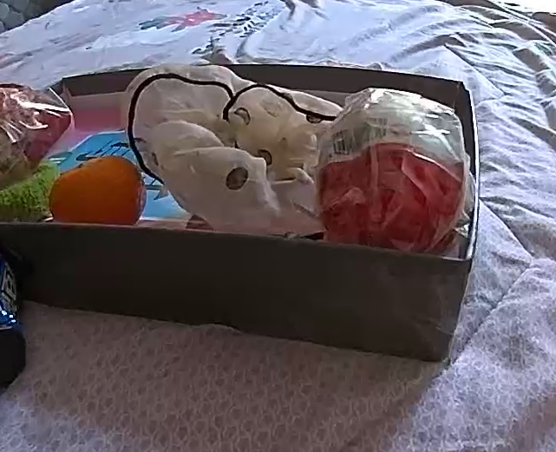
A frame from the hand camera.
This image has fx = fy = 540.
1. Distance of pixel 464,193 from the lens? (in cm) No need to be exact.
Approx. 16 cm
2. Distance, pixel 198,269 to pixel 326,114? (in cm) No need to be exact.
Approx. 10 cm
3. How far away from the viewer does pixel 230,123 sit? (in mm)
Approx. 226 mm
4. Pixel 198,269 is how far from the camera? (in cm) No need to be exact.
Approx. 17 cm
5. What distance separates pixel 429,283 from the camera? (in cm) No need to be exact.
Approx. 15 cm
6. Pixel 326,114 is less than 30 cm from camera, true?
Yes
